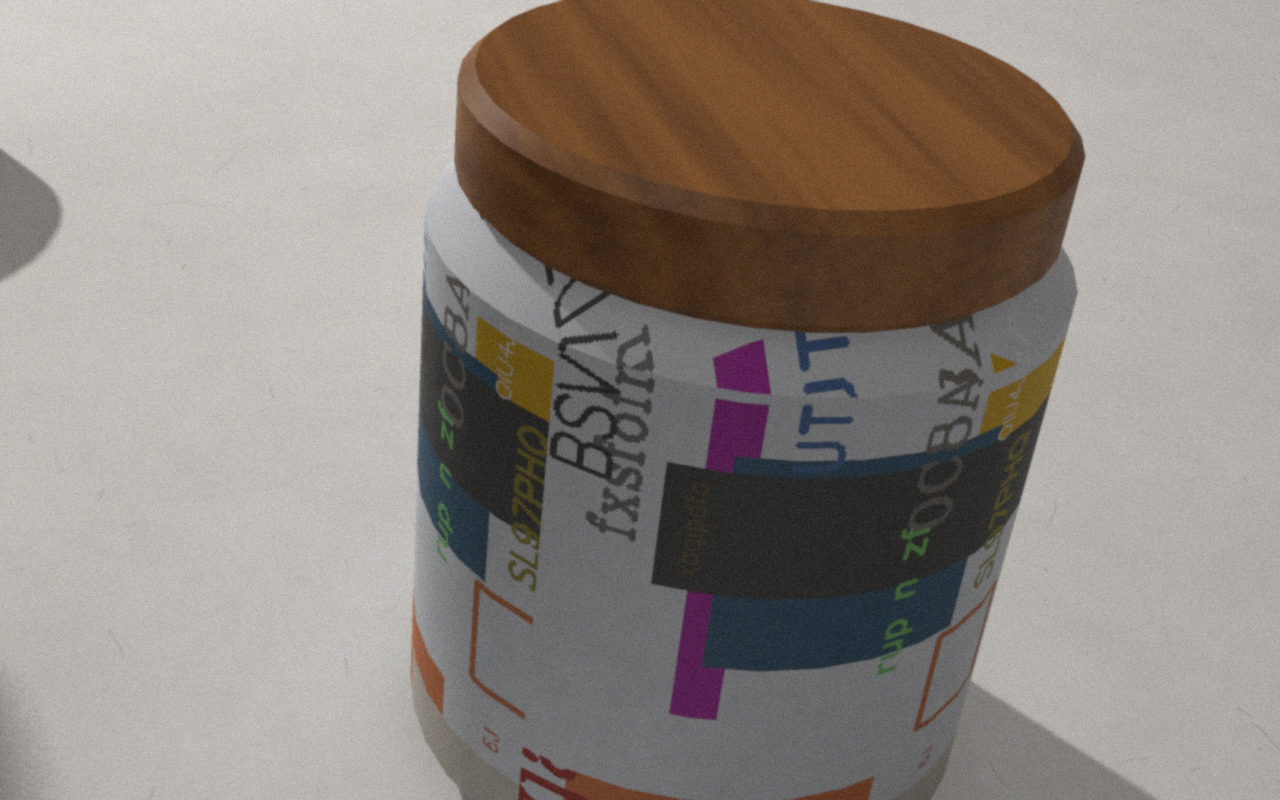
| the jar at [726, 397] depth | 6.8 in |
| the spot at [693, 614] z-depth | 7.4 in |
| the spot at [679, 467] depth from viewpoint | 7.0 in |
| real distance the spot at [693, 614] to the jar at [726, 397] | 1.2 in |
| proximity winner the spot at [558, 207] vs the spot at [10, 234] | the spot at [558, 207] |
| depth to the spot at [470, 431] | 7.6 in |
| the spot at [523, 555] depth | 7.6 in |
